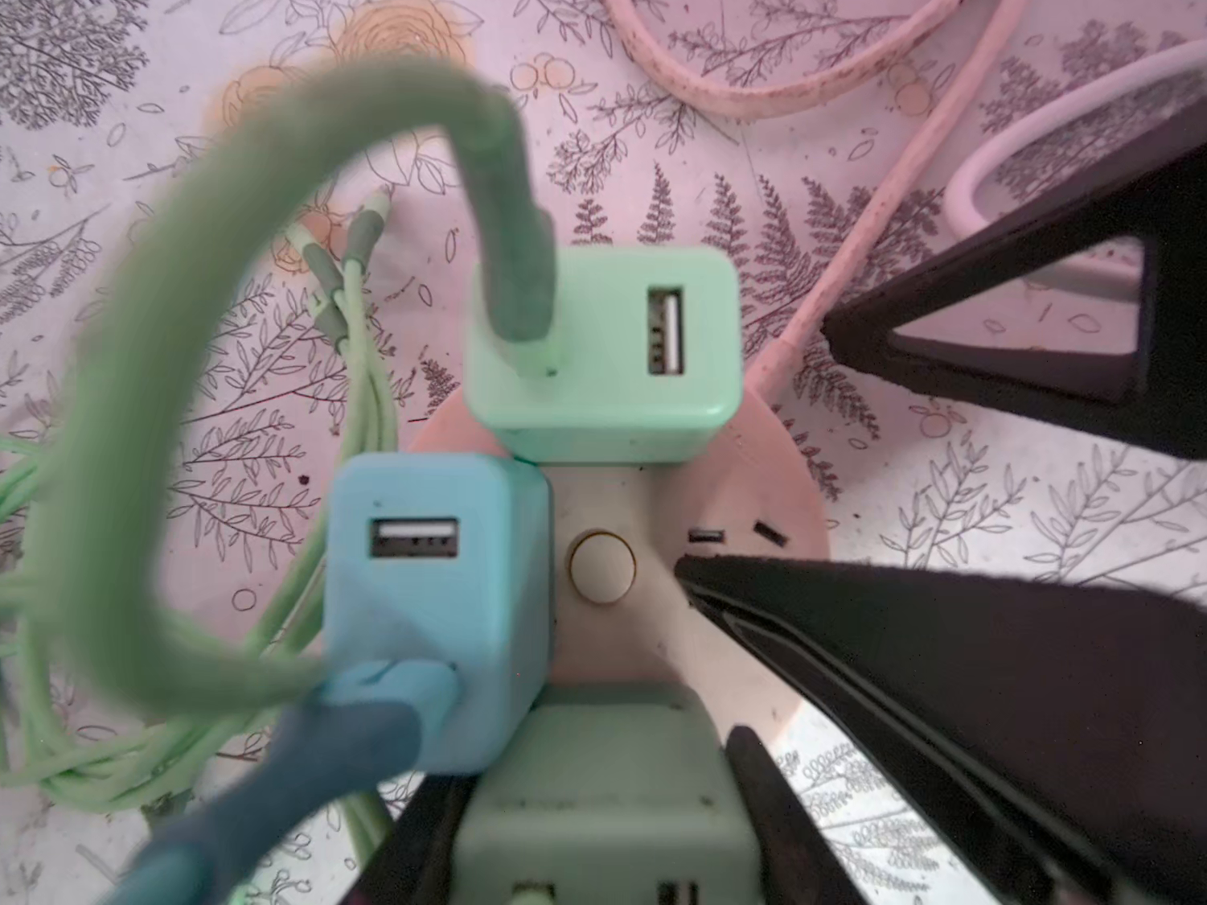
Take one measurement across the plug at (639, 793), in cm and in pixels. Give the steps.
True span ~ 3.6 cm
Edge pixels: (471, 793), (739, 793)
Span in pixels = 739 - 471 = 268 px
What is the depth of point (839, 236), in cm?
15.2
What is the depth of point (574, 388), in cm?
7.4
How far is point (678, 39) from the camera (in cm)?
15.9
